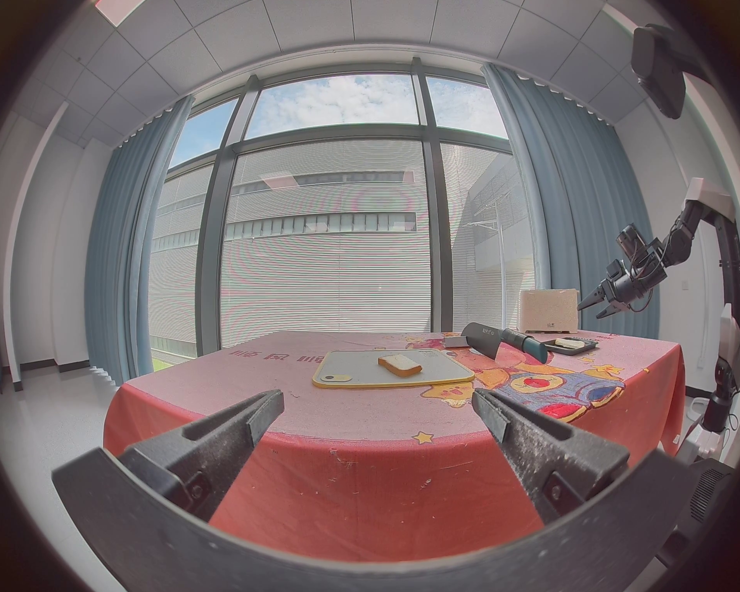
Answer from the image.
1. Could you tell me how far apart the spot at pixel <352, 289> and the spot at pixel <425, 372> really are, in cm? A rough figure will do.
Close to 86 centimeters.
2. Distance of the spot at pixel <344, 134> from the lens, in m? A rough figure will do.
It's about 1.11 meters away.
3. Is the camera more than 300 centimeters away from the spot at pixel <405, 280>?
No.
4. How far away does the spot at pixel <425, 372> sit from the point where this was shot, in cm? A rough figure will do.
Approximately 32 centimeters.
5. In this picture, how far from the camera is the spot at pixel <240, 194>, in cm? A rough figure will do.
The camera is 118 centimeters from the spot at pixel <240, 194>.
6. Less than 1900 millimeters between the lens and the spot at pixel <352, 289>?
Yes.
